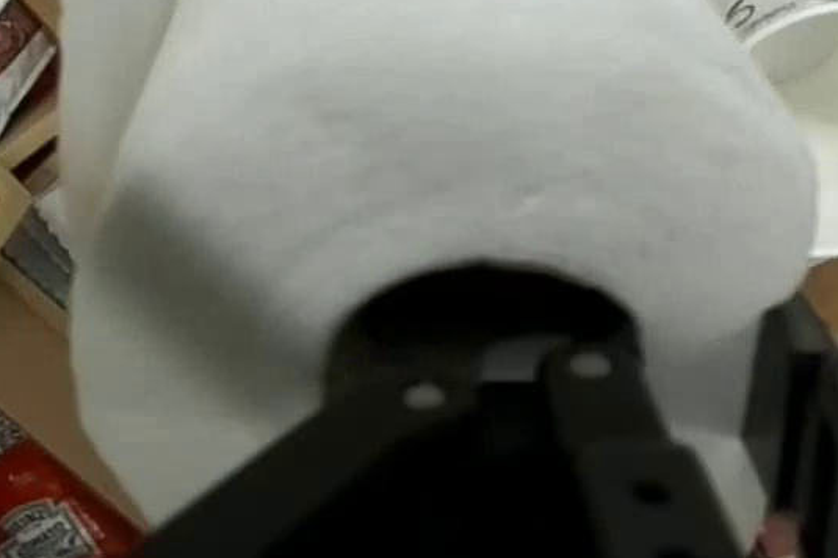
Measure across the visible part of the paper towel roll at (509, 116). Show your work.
True size ≈ 8.1 cm
Endpoints: (142, 101), (794, 129)
Size in the image = √((794 − 142)² + (129 − 101)²) = 653 px
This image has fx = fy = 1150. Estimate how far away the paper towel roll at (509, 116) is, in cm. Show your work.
Distance from the camera = focal length × true size / size in the image = 1150 × 8.1 / 653 = 14.3 cm
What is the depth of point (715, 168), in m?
0.139
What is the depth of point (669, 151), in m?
0.137
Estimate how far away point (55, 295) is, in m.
0.425
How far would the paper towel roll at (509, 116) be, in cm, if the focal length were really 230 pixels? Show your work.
Distance from the camera = focal length × true size / size in the image = 230 × 8.1 / 653 = 2.9 cm
